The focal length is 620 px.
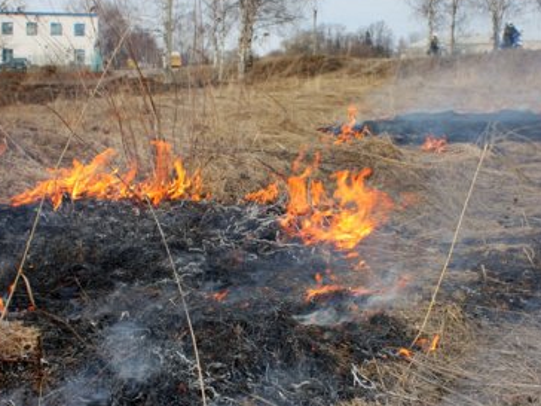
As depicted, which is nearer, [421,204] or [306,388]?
[306,388]

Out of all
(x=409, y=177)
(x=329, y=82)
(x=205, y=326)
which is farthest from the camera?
(x=329, y=82)

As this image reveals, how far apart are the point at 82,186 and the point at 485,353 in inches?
176

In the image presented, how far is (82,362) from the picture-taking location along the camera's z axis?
3.11 meters

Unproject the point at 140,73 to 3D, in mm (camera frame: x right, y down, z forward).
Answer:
(-988, -989, 4906)

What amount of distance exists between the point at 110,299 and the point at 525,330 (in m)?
2.53

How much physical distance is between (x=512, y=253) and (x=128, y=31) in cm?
338

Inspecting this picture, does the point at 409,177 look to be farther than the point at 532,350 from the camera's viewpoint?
Yes

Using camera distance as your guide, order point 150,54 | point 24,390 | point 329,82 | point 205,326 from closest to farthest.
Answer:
point 24,390
point 205,326
point 150,54
point 329,82

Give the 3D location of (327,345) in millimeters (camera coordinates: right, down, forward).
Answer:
(306, 758, 3241)

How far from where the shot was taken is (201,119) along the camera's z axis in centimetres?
853

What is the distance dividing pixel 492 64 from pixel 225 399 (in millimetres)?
21482

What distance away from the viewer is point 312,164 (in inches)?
326

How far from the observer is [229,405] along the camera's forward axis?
9.07 ft

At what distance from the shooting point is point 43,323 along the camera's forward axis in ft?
11.7

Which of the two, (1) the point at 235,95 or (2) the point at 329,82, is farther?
(2) the point at 329,82

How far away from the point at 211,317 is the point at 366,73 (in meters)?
23.0

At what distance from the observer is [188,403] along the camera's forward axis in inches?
108

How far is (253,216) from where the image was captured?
18.5 ft

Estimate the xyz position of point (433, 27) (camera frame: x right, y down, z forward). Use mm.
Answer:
(8797, -9438, 33153)

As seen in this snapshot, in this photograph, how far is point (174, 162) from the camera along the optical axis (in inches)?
269

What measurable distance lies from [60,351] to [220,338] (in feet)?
2.66

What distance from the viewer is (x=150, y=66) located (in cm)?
642
